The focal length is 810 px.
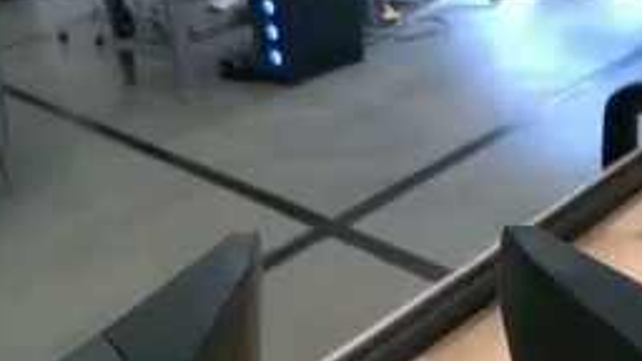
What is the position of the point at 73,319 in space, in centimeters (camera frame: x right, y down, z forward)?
(-65.1, 36.3, 214.8)

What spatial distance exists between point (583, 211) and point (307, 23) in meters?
3.020

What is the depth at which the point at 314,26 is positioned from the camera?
141.29 inches

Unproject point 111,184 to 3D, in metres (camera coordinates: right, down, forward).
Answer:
(-0.753, 0.011, 2.909)

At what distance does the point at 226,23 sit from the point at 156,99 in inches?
20.74

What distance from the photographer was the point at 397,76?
356.4 centimetres

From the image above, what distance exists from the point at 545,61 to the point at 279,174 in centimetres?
138.9

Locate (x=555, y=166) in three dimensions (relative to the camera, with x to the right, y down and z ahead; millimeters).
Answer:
(741, -47, 2597)

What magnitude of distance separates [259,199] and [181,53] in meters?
1.105

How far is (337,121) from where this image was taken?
316.3 centimetres

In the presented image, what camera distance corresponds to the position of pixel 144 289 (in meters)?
2.245

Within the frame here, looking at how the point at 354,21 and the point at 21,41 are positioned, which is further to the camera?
the point at 21,41

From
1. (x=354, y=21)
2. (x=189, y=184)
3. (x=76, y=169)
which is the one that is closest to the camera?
(x=189, y=184)

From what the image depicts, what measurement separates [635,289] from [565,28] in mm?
3979

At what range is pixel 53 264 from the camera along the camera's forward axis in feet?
7.967

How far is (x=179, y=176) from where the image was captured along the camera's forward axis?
9.434ft

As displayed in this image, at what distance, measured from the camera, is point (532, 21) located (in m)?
4.020

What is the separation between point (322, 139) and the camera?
9.935 ft

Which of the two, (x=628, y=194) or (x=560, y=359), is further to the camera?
(x=628, y=194)

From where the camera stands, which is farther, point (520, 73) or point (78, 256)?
point (520, 73)

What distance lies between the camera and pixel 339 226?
241.1cm

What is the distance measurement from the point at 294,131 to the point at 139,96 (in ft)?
3.265

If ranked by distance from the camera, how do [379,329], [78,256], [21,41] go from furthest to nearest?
[21,41] > [78,256] > [379,329]
